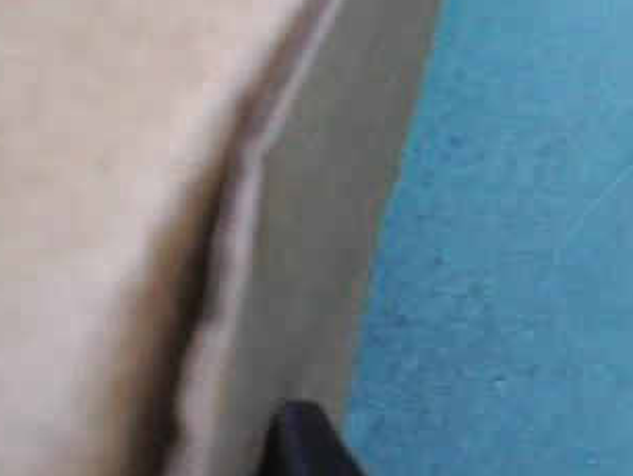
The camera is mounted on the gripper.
Operator: How far do you reckon the surface at (375, 313) is from the surface at (555, 433)? Tell me briefly.
Robot: ~5.1 centimetres
Operator: Range to the surface at (458, 443)? Tell me briefly.
Robot: Approximately 25.1 centimetres.
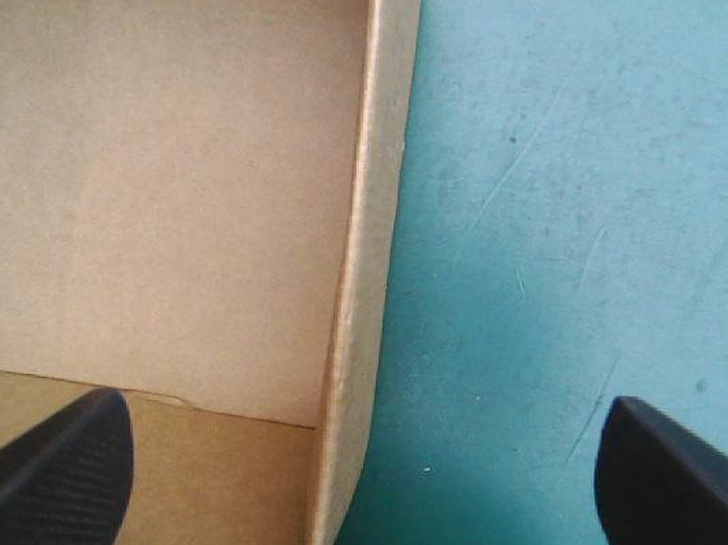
Operator: How far do you reckon the surface at (191, 485) is from the surface at (465, 533)? Tell me briefly.
Robot: ~11.4 centimetres
Operator: Range to the surface at (141, 374)? Tell me briefly.
Robot: Approximately 28.4 centimetres.
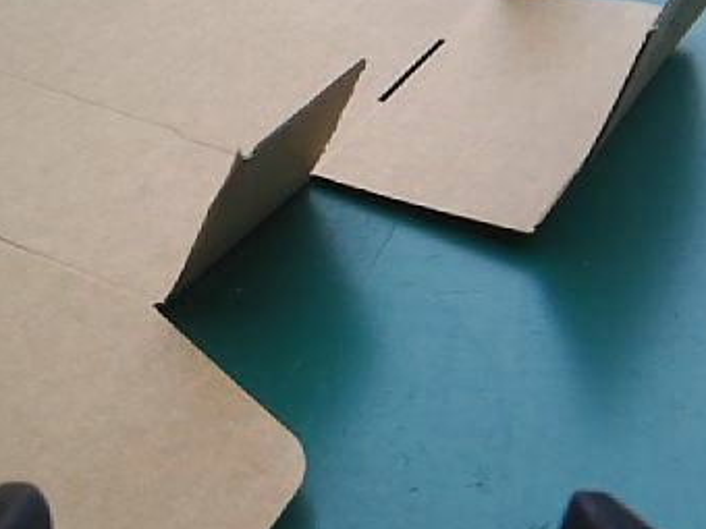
Operator: How far do you reckon the surface at (123, 102) is from the surface at (582, 270)? Tell me briefly.
Robot: ~23.5 centimetres
Operator: Range to the surface at (698, 13)? Tell me briefly.
Robot: Approximately 49.2 centimetres.
